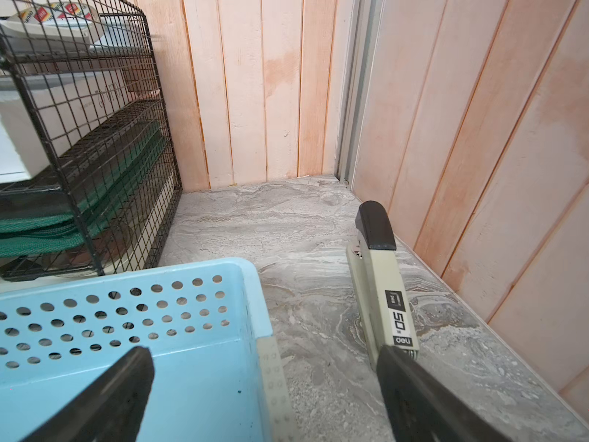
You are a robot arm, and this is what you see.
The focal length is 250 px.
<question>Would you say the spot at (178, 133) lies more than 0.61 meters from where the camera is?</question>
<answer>No.</answer>
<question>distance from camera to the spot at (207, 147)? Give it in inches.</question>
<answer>Roughly 18 inches from the viewpoint.</answer>
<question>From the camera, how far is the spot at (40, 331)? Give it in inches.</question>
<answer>The camera is 6 inches from the spot at (40, 331).</answer>
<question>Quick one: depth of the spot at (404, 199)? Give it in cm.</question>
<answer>About 40 centimeters.</answer>
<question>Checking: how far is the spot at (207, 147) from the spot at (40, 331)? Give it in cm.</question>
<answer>approx 35 centimeters</answer>
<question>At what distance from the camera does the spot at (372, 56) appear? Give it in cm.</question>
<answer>41 centimeters or so.</answer>
